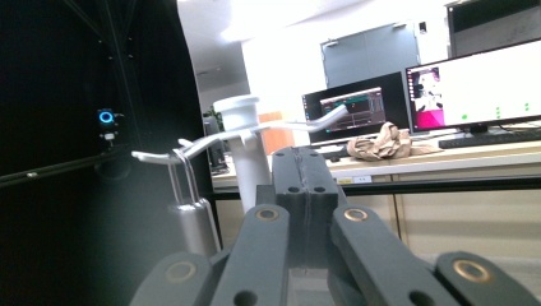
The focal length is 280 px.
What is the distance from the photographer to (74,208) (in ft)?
4.169

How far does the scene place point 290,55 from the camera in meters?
4.805

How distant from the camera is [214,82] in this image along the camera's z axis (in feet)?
17.255

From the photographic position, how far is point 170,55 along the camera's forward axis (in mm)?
1356

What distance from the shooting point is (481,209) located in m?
1.199

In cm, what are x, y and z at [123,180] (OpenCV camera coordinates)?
(-79.5, 14.7, 149.8)

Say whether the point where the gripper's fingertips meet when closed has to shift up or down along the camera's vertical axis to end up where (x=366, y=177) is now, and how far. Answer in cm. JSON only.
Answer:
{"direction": "down", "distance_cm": 10.6}

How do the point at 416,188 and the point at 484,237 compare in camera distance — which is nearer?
the point at 416,188

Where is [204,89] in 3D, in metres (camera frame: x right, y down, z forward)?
(-1.254, -1.237, 5.379)

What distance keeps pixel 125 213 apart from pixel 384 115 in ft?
5.068

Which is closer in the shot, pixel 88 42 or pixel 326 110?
pixel 88 42

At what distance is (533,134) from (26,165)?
215.4 cm

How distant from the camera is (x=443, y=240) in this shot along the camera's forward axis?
128.8cm

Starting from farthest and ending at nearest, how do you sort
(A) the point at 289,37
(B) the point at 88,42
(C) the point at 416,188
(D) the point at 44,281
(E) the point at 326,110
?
(A) the point at 289,37
(E) the point at 326,110
(B) the point at 88,42
(D) the point at 44,281
(C) the point at 416,188

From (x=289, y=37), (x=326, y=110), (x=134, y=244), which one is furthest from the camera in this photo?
(x=289, y=37)

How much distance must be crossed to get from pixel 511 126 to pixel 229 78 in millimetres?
4443

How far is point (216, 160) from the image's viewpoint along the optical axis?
6.986 ft

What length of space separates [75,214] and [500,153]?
1847 mm

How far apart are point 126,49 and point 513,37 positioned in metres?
4.577

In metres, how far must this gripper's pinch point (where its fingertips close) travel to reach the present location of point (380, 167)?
1.256

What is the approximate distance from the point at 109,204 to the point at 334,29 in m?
4.238

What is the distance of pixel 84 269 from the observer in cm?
128.2

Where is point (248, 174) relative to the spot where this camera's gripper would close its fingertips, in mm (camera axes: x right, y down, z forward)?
(-19, 2, 22)

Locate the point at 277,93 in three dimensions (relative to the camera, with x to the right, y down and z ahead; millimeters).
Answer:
(147, -1075, 4984)

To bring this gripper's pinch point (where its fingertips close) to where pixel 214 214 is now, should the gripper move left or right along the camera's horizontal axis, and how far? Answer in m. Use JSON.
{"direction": "left", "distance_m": 0.288}

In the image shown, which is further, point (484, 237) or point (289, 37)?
point (289, 37)

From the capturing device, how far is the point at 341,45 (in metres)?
4.488
